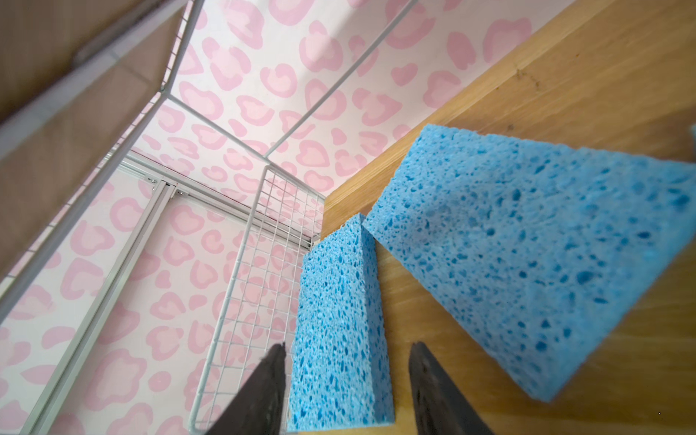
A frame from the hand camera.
[request] From the camera's point of view, is the point at [480, 8] or the point at [473, 217] farther away?
A: the point at [473, 217]
B: the point at [480, 8]
[reply] B
[request] Where along the depth axis is the point at [313, 76], counting from the camera?
A: 82 centimetres
B: 175 centimetres
C: 39 centimetres
D: 18 centimetres
[reply] C
[request] Estimate the distance between the camera and the point at [126, 302].
A: 95 centimetres
B: 48 centimetres
C: 25 centimetres
D: 13 centimetres
[reply] B
[request] Compare the point at [247, 422] with the point at [443, 246]: which one is closer to the camera?
A: the point at [443, 246]
B: the point at [247, 422]
[reply] B
[request] How far away does the point at [490, 251] sit from the point where this was shot?
A: 2 centimetres
B: 1 centimetre
C: 11 centimetres
D: 5 centimetres
[reply] C
[request] How much is the distance from the point at [473, 217] to the point at [490, 251]?
A: 2 centimetres
B: 3 centimetres
C: 4 centimetres
[reply] A
[request] How far apart are the point at [443, 246] and the point at [480, 8] in real space, point to point?
A: 33 centimetres
B: 5 centimetres
C: 17 centimetres
D: 9 centimetres
[reply] A
